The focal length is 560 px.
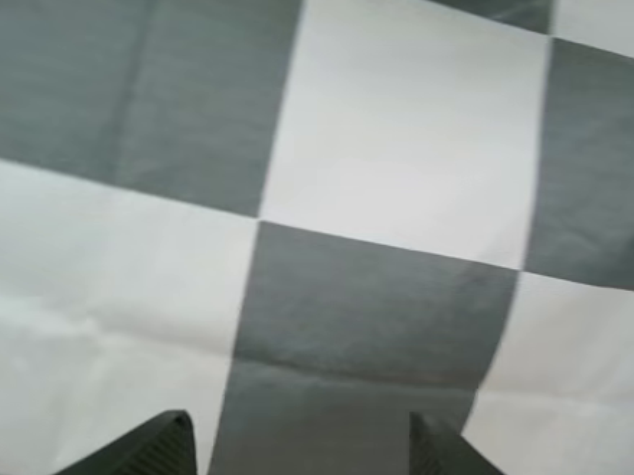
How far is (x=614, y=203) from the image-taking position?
33.7cm

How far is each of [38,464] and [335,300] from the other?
0.580 feet

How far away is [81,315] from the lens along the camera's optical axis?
296mm

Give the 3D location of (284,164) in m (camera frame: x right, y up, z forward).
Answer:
(-0.017, 0.040, 0.316)

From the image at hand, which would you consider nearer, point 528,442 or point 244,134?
point 244,134

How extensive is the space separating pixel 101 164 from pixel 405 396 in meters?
0.213

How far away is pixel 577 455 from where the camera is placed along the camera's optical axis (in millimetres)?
367

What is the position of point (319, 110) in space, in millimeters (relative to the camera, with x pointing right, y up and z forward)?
(2, 71, 321)

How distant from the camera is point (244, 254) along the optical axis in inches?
12.19

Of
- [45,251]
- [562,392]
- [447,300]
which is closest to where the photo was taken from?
[45,251]

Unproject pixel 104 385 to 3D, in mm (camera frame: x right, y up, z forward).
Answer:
(-111, -78, 297)

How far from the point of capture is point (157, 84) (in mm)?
309

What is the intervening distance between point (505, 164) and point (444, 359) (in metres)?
0.122

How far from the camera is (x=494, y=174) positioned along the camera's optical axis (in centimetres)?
32.8

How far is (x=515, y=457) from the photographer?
0.360m

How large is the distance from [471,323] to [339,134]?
0.444 feet

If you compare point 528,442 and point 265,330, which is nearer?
point 265,330

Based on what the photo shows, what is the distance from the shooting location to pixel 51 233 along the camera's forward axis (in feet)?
0.968

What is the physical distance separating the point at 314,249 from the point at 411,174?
0.071 m

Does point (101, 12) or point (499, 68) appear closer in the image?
point (101, 12)

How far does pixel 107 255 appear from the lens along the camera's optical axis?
0.983ft

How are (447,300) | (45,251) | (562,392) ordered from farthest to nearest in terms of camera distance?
(562,392) → (447,300) → (45,251)

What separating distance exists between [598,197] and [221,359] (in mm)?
247
